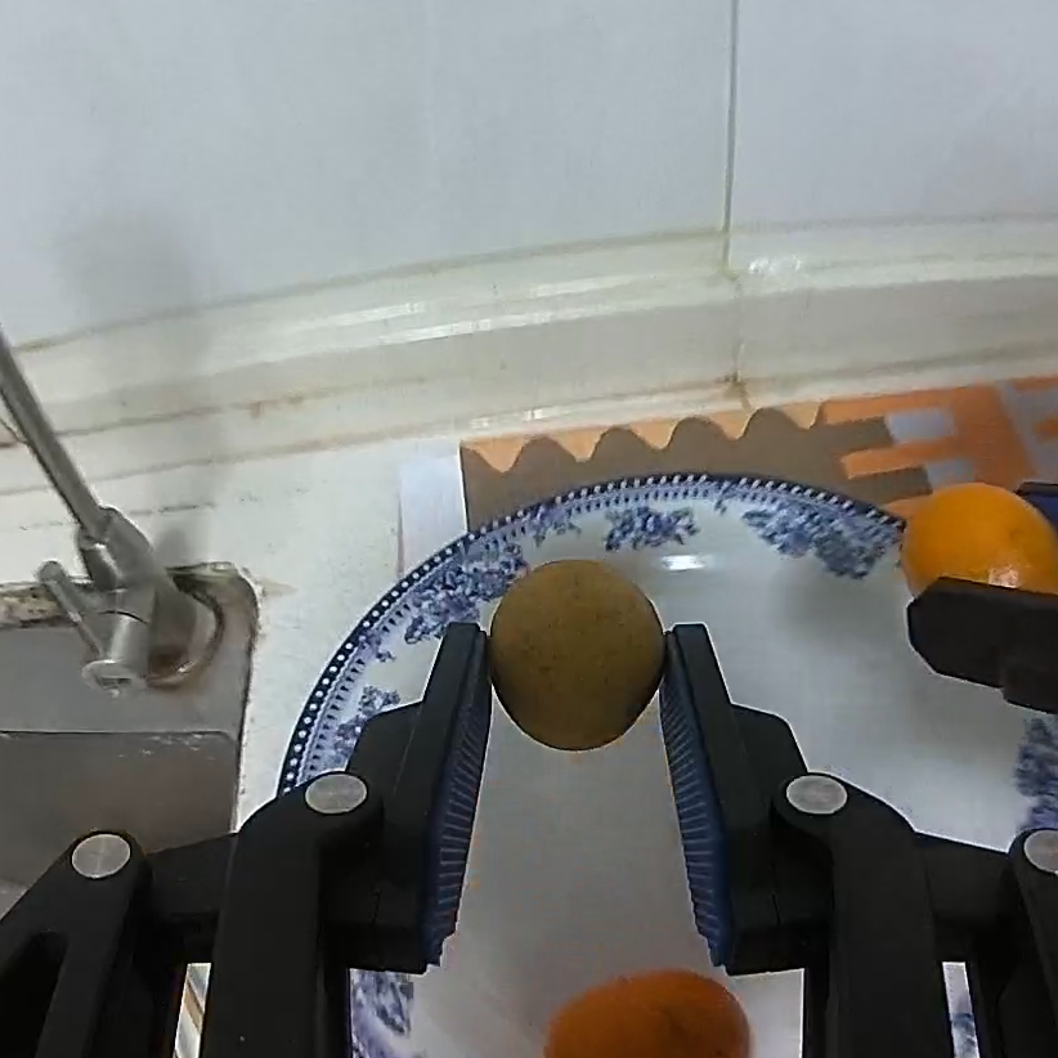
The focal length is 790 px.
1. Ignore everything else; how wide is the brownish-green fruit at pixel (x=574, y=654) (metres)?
0.026 metres
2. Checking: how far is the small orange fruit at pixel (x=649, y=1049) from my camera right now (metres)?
0.112 metres
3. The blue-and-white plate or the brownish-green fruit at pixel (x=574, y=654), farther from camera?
The blue-and-white plate
